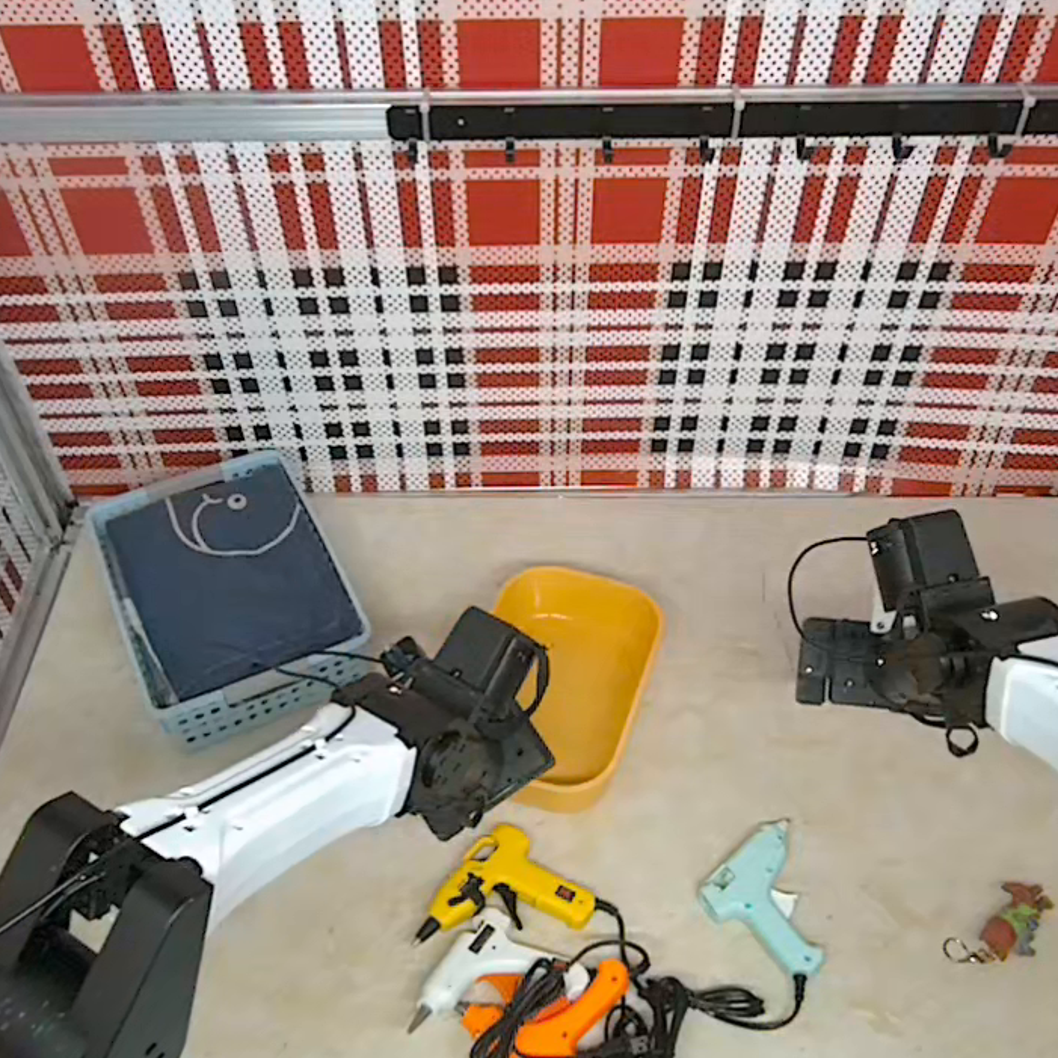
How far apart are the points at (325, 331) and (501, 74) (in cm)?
32.3
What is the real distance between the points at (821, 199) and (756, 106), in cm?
13.0
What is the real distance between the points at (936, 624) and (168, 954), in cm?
47.8
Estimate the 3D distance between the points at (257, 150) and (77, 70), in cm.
15.0
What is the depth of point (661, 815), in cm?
99.1
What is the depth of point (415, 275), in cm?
107.3
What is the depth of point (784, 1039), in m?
0.854
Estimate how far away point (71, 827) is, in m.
0.493
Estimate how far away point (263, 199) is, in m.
0.998
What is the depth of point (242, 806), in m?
0.542
